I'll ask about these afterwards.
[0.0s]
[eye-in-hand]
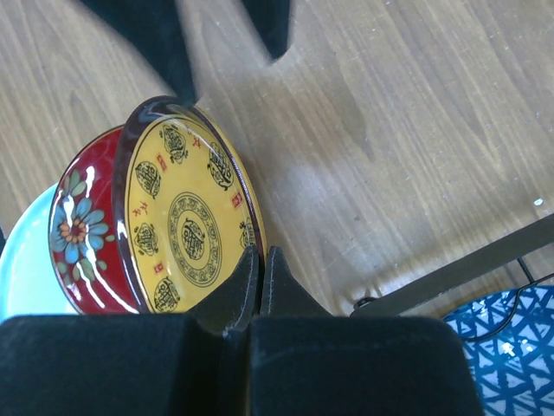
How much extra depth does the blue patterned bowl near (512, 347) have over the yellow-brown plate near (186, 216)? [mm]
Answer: 44 mm.
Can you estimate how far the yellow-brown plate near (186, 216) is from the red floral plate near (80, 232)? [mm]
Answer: 115 mm.
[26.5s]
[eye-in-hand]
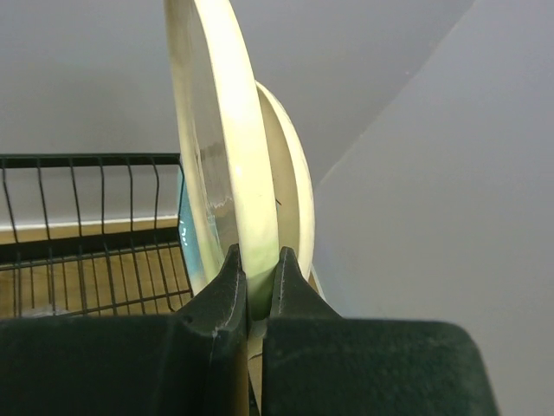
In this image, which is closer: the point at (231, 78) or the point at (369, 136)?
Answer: The point at (231, 78).
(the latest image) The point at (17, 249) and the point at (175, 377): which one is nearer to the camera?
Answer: The point at (175, 377).
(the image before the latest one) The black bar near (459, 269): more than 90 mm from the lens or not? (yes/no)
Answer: Yes.
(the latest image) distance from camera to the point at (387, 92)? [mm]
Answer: 477 mm.
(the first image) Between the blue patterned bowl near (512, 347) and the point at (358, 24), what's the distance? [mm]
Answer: 264 mm.
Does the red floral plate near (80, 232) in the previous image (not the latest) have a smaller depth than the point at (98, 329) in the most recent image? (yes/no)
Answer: No.
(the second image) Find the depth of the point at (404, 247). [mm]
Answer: 502 mm.
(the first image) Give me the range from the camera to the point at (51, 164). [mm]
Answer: 299 mm.
